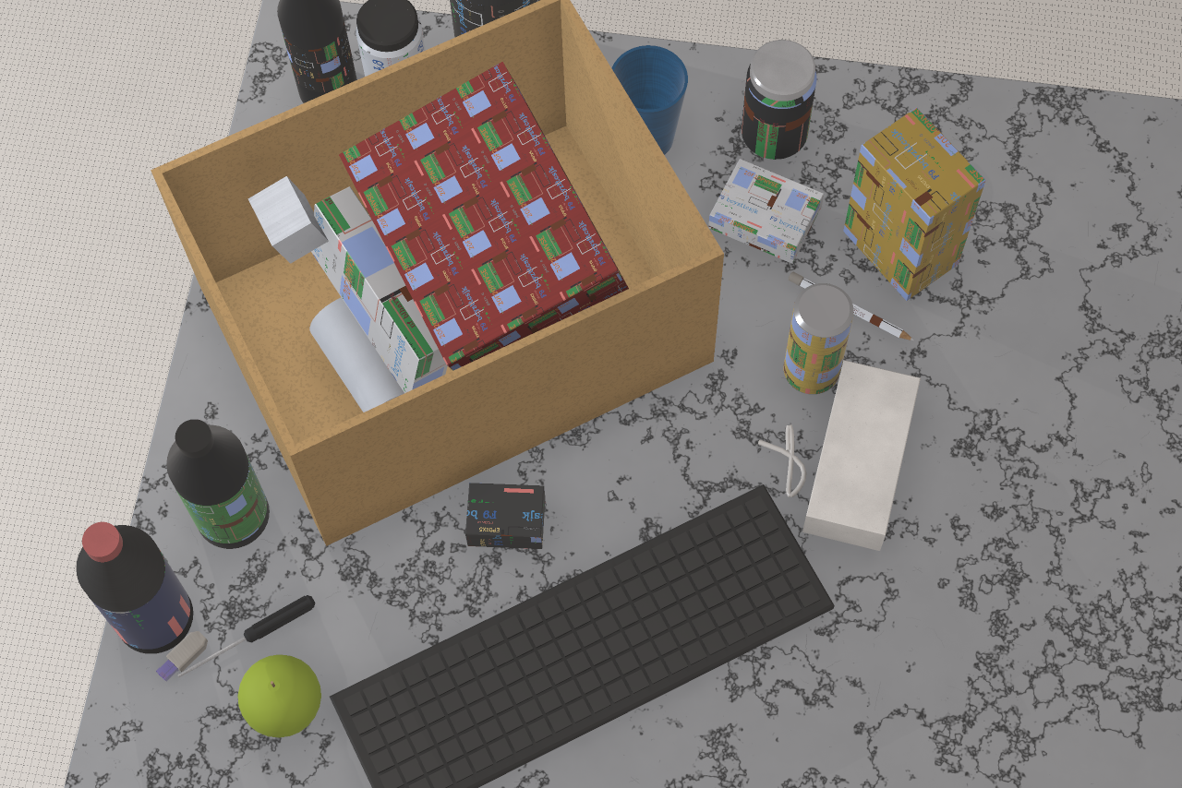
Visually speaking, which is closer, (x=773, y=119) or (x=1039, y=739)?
(x=1039, y=739)

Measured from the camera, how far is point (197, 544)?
186.3cm

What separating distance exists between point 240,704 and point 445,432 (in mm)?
292

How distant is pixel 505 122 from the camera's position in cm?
174.6

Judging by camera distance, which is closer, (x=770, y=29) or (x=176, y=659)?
(x=176, y=659)

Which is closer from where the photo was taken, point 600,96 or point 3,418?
point 600,96

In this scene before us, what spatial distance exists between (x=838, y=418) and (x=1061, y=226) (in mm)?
321

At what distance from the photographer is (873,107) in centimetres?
203.7

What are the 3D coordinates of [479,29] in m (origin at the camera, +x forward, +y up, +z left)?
(1.820, 0.324, 0.099)

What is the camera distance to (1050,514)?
186.3cm

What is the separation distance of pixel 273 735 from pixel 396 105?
1.874 feet

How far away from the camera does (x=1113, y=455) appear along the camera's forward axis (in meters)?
1.885

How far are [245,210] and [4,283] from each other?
2.922 feet

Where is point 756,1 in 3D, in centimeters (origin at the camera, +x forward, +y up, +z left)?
(281.1, 54.0, -22.8)

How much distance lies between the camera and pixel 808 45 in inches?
109.50

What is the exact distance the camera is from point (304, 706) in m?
1.746

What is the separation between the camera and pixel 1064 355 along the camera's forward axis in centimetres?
192.6
